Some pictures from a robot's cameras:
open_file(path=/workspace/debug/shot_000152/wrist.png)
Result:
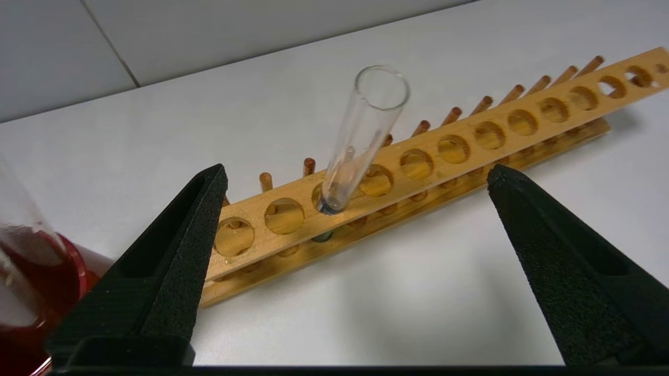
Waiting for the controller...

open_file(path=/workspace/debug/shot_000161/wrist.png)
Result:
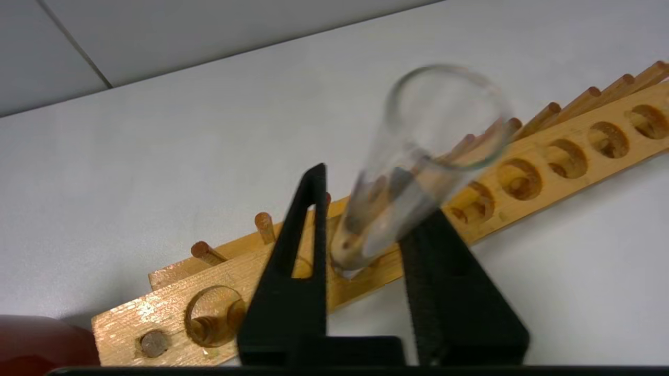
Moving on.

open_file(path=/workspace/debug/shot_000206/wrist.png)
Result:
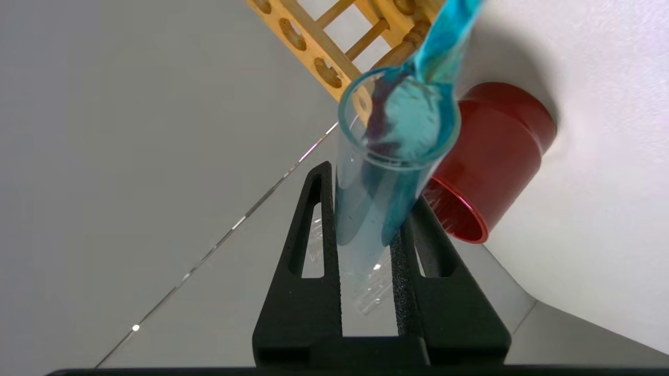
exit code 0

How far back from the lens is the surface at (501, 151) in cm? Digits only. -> 20.9
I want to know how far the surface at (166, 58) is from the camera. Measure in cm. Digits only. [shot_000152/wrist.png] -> 30.9
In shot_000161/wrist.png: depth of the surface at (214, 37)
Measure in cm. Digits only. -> 26.4
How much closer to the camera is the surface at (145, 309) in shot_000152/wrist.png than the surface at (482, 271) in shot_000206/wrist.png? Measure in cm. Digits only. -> 42.9
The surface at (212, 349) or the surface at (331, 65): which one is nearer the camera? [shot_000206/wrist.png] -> surface at (331, 65)
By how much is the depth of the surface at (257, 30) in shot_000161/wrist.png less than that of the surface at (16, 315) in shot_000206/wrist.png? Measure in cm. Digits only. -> 7.0
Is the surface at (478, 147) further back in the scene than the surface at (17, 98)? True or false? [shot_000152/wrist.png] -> false
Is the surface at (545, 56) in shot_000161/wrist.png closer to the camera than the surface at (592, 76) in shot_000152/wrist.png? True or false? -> false
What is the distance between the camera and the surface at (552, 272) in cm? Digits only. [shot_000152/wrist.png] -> 8.5
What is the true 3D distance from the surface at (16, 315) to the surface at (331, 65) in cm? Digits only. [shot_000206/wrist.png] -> 40.8
